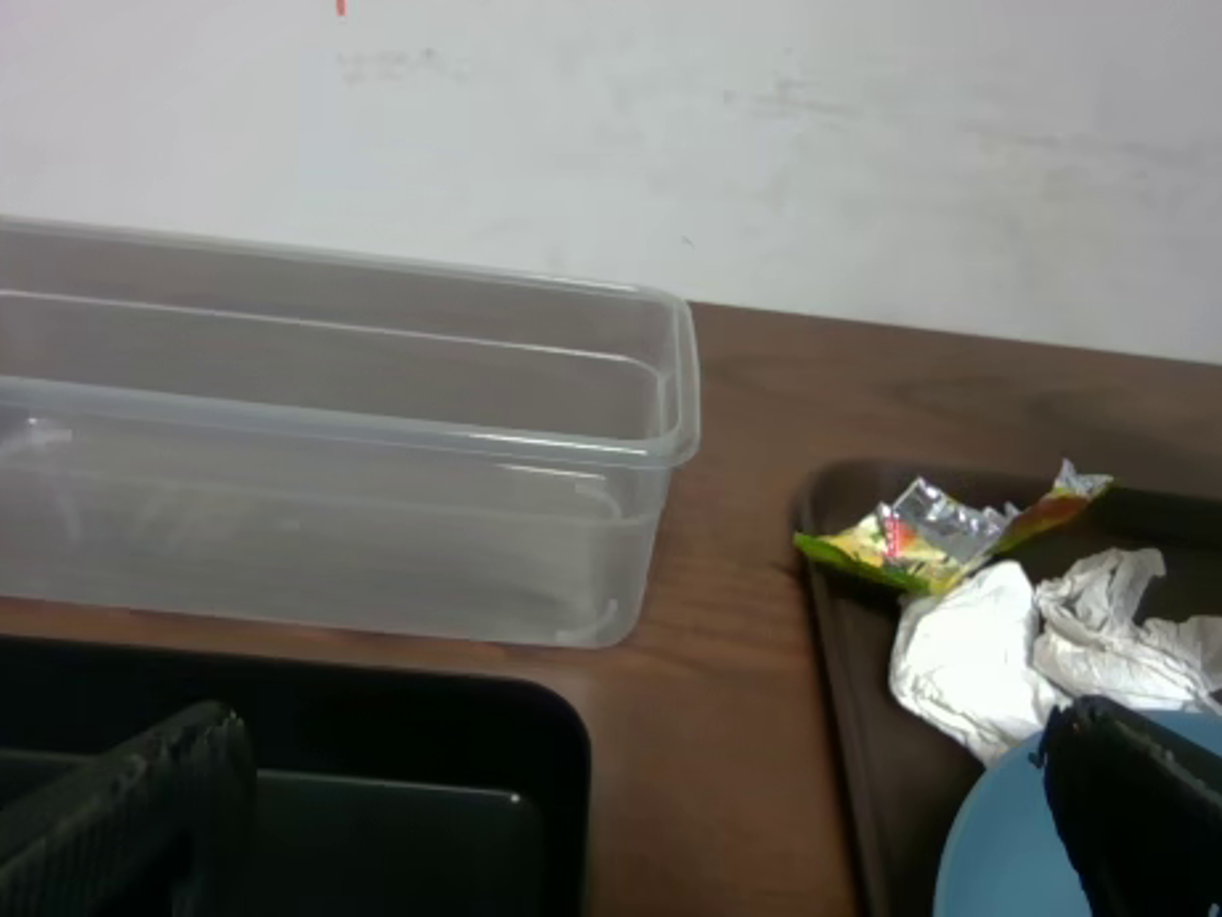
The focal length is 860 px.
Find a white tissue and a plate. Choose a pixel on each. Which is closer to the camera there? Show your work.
White tissue: at (984, 674), depth ≈ 30.6 cm
Plate: at (1005, 875), depth ≈ 23.6 cm
Depths: 23.6 < 30.6
Closer to the camera: plate
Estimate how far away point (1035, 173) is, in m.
0.56
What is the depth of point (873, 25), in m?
0.52
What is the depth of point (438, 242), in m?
0.60
